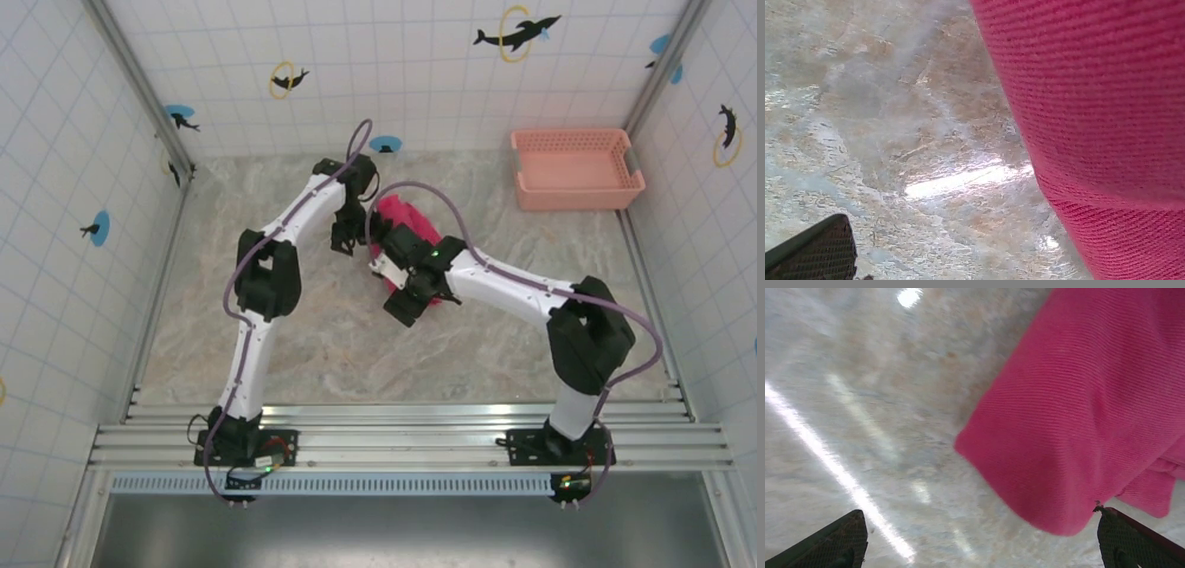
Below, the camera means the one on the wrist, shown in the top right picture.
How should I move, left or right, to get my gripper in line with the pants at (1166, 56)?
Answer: Looks like right.
